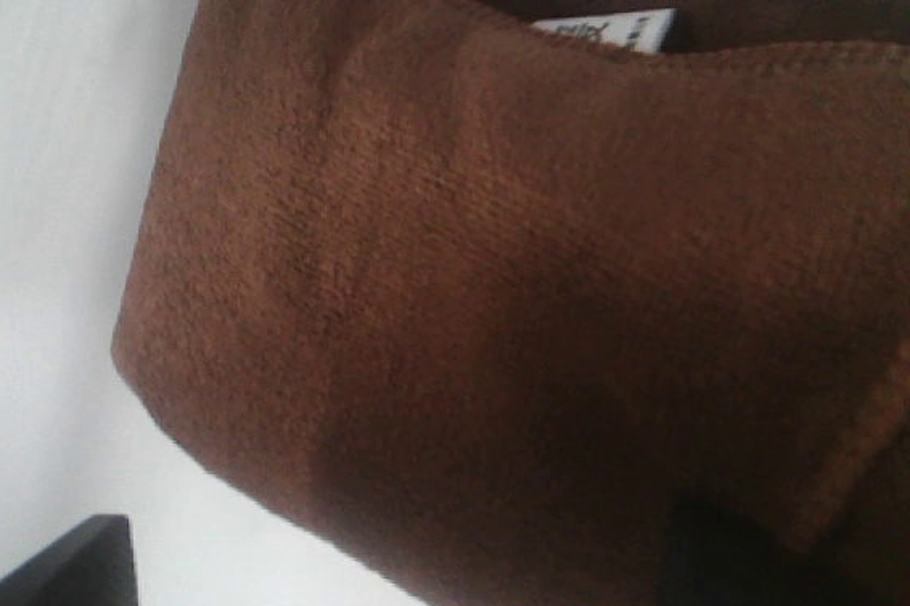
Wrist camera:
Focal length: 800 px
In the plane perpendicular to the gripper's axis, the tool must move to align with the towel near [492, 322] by 0.02 m right and 0.03 m up.
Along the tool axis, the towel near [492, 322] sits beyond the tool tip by 0.02 m.
